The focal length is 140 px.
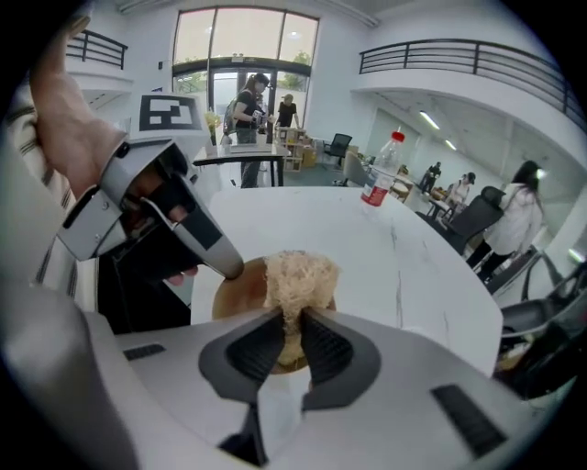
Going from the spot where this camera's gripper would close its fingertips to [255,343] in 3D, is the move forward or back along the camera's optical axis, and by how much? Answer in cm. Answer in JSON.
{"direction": "back", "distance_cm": 3.9}

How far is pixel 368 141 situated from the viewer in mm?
3775

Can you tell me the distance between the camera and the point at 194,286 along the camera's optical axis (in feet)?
0.553

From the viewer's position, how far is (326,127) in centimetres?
322.8

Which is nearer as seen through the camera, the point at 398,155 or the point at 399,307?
the point at 399,307

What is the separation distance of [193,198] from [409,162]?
6449 mm

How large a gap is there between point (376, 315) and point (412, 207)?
12.147ft

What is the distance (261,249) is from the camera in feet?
0.761

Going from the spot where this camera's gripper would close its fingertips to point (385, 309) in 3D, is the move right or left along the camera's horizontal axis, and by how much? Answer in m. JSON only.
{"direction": "right", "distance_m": 0.144}

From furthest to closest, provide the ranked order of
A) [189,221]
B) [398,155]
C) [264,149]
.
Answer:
[264,149] > [398,155] > [189,221]

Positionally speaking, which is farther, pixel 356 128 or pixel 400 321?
pixel 356 128

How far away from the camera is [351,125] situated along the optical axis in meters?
3.302

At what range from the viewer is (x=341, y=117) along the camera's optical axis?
10.124 feet

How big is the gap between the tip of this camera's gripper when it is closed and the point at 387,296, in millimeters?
183

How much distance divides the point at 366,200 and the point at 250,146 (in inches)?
45.73

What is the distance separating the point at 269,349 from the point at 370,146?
562.2 cm

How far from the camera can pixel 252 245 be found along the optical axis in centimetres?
23.5

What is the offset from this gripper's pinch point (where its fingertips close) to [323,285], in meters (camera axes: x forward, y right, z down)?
(0.000, 0.030, -0.015)

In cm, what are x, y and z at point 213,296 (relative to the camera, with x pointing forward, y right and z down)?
(16.5, -11.2, 8.0)

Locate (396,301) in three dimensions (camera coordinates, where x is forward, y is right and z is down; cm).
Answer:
(18.4, 16.5, 10.4)

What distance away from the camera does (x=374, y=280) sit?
0.212 metres

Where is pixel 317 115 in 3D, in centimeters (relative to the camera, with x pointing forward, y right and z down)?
(297.6, 61.1, -328.9)

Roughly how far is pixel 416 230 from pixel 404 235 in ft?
0.290

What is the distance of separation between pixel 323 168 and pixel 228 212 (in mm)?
3745

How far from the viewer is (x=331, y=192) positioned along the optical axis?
44.7 cm

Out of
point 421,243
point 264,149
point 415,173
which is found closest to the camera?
point 421,243

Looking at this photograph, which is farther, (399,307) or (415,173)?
(415,173)
